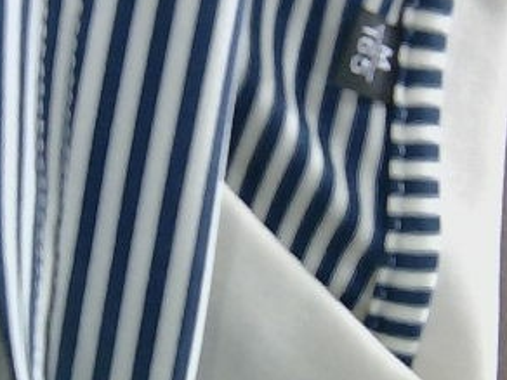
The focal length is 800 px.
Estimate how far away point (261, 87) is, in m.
0.137
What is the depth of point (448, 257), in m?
0.149
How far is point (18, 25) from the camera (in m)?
0.116
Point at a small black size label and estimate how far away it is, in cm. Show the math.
Pixel: (368, 56)
Edge pixels: (361, 92), (378, 14)
Span in the image = sqrt((378 - 361)^2 + (92 - 14)^2) = 80 px
True span: about 1.4 cm
Depth = focal length * true span / span in the image = 800 * 1.4 / 80 = 14.0 cm
